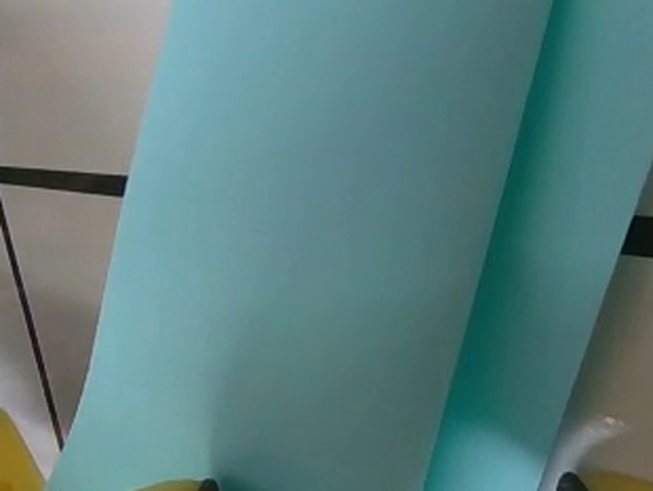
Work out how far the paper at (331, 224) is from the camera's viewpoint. About 9.8 centimeters.
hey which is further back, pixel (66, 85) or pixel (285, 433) Pixel (66, 85).
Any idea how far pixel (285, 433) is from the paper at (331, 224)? About 2.9 centimeters.
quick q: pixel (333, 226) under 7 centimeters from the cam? No.
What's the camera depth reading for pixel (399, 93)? About 9.1 centimeters.
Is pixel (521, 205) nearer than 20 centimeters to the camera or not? Yes.
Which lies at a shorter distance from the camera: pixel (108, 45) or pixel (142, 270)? Pixel (142, 270).
